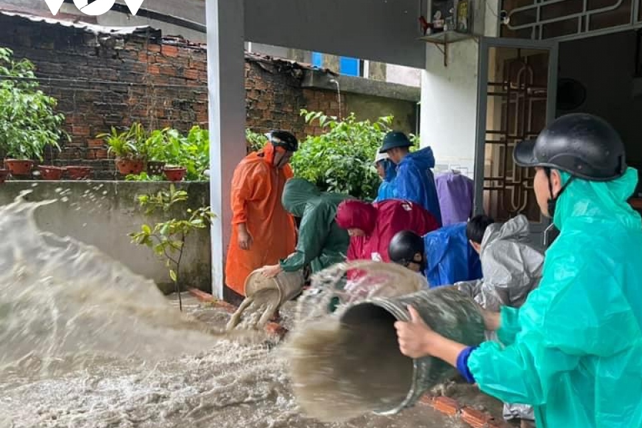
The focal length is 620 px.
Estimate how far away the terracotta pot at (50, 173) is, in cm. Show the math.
Endpoints: (38, 170), (63, 171)
Physical span ≈ 24.5 cm
Apparent span = sqrt((63 - 38)^2 + (171 - 170)^2) = 25 px
Distance from the camera = focal length * physical span / apparent span = 620 * 24.5 / 25 = 607.6 cm
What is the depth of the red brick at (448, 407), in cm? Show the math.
Endpoints: (434, 401), (459, 410)
Physical span ≈ 16.0 cm
Apparent span = sqrt((459 - 434)^2 + (410 - 401)^2) = 27 px
Distance from the camera = focal length * physical span / apparent span = 620 * 16.0 / 27 = 367.4 cm
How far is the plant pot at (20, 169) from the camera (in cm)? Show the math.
Endpoints: (4, 164), (34, 165)
Physical span ≈ 27.6 cm
Apparent span = sqrt((34 - 4)^2 + (165 - 164)^2) = 30 px
Distance from the camera = focal length * physical span / apparent span = 620 * 27.6 / 30 = 570.4 cm
